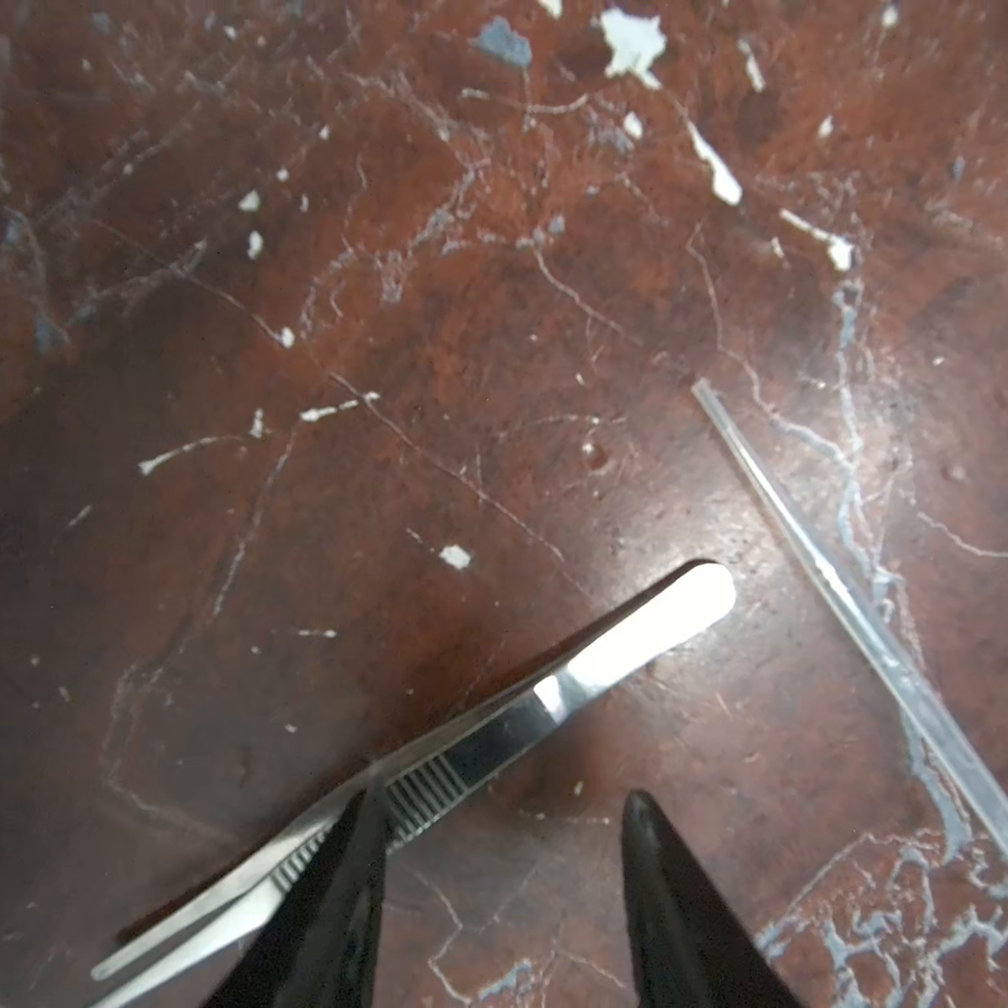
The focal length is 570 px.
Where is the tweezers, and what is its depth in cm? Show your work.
Location: (448, 764)
Edges: (387, 755), (433, 823)
Apparent span = √((433 − 387)² + (823 − 755)²) = 82 px
True span ≈ 1.6 cm
Depth = focal length × true span ÷ apparent span = 570 × 1.6 ÷ 82 = 11.1 cm
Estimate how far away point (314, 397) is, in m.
0.097
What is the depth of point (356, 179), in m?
0.092
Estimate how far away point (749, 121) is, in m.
0.092
